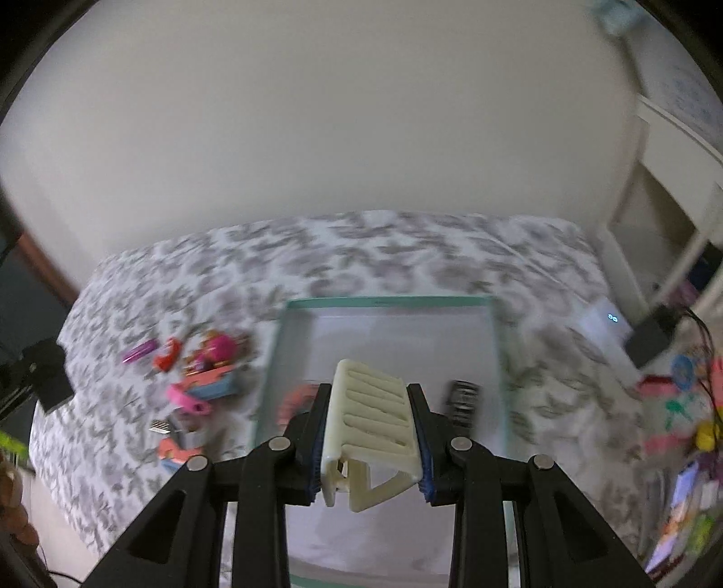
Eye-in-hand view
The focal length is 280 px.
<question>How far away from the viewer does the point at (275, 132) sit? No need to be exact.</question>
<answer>~35 centimeters</answer>
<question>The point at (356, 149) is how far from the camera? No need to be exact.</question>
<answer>~37 centimeters</answer>
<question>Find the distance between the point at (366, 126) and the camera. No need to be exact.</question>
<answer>~34 centimeters</answer>
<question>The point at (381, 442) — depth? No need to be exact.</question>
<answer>~8 centimeters</answer>
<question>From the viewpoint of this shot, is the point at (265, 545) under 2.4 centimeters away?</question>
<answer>no</answer>
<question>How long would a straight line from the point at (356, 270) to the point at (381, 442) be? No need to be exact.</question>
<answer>~31 centimeters</answer>
